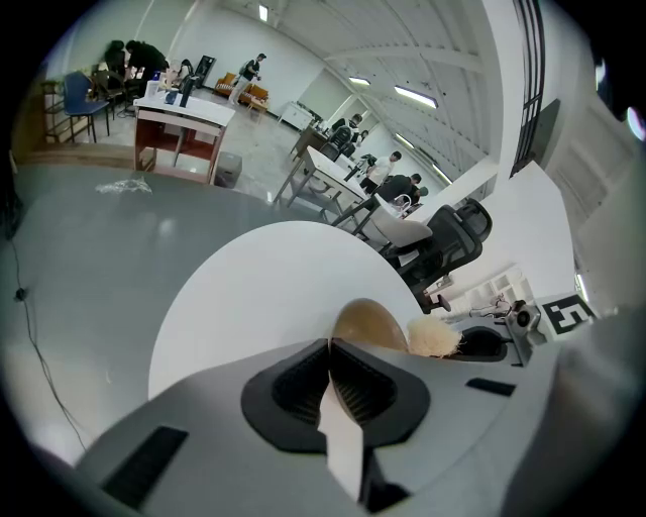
> Kindly provide the distance between point (x=379, y=289) and point (x=421, y=279). Measure in cm. Digits only.
87.2
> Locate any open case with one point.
Not visible
> I want to know how far point (x=448, y=288) is from the camera. Measure in cm. Digits only.
235.5
